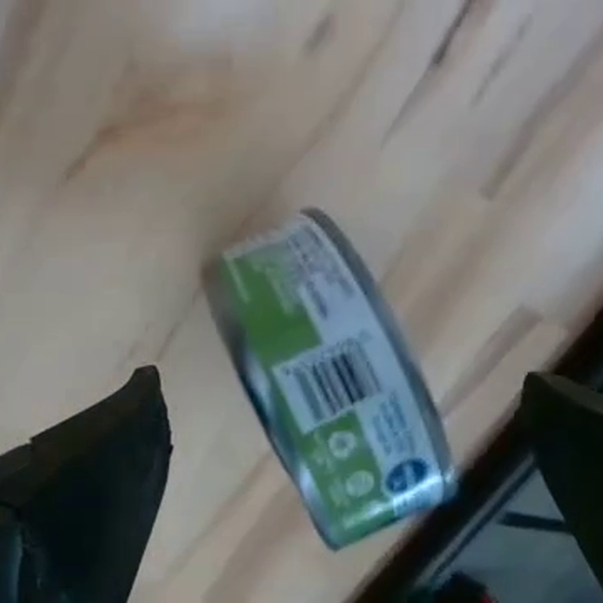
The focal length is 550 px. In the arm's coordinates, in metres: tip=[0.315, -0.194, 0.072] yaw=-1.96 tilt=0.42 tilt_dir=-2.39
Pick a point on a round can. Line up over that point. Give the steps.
Round can: at (327, 371)
Going straight down, the gripper lands at: (360, 396)
Error right in the picture ≈ -0.007 m
Error up in the picture ≈ 0.007 m
Picture right, in the arm's axes = (cos(yaw), sin(yaw)) = (cos(-1.96), sin(-1.96)) = (-0.379, -0.925)
Picture up, in the arm's axes = (-sin(yaw), cos(yaw)) = (0.925, -0.379)
Move = error right × picture right + error up × picture up = -0.007 × (-0.379, -0.925) + 0.007 × (0.925, -0.379) = (0.009, 0.004) m
New position = tip + move = (0.315, -0.194) + (0.009, 0.004) = (0.324, -0.190) m
Distance to move = √(0.009² + 0.004²) = 0.010 m
Lined up before the move (within 0.02 m)? 0.010 < 0.02, so yes
